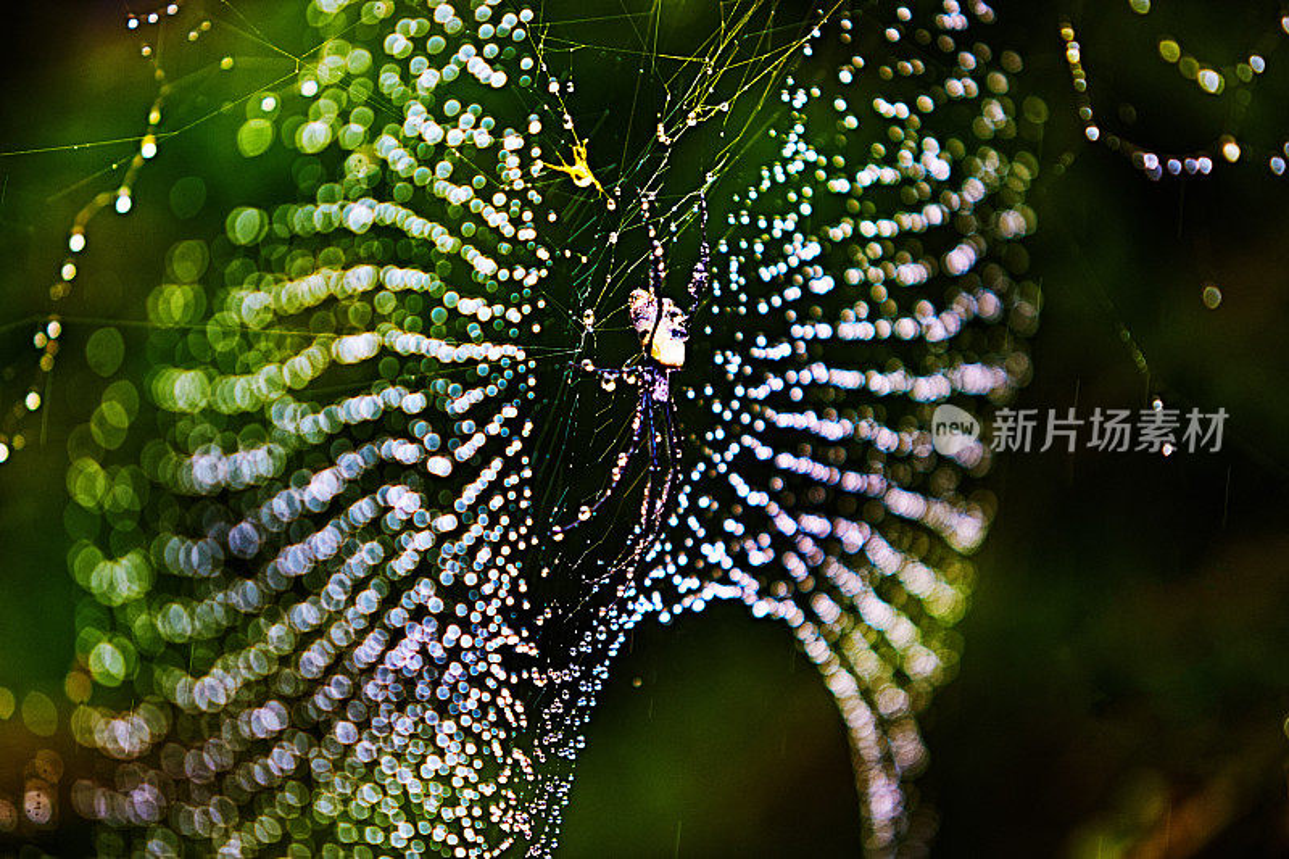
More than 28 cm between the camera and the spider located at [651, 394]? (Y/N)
N
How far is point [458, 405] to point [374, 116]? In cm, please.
5.8 cm
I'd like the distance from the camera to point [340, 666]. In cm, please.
22.8 cm
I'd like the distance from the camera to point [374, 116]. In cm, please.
21.7 cm
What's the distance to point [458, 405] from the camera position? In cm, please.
21.8 cm
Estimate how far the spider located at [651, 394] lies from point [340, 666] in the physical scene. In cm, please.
8.5 cm
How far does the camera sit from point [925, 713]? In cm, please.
22.0 cm
